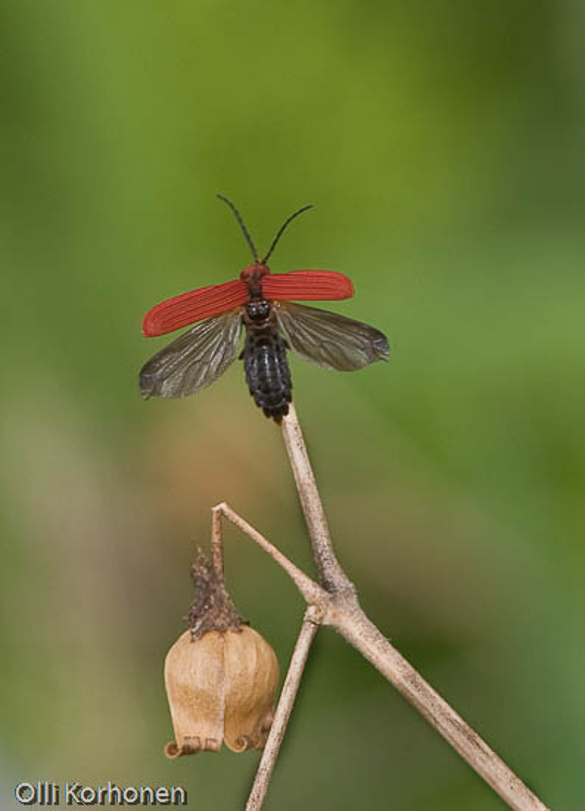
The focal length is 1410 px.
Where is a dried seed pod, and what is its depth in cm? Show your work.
Pixel: (218, 676)
Endpoints: (202, 556), (218, 749)
Size in the image = sqrt((218 - 202)^2 + (749 - 556)^2) = 194 px
Real size ≈ 1.3 cm
Depth = focal length * real size / size in the image = 1410 * 1.3 / 194 = 9.4 cm
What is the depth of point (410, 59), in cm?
11.5
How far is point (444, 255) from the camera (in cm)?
11.6
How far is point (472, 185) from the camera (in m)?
0.116
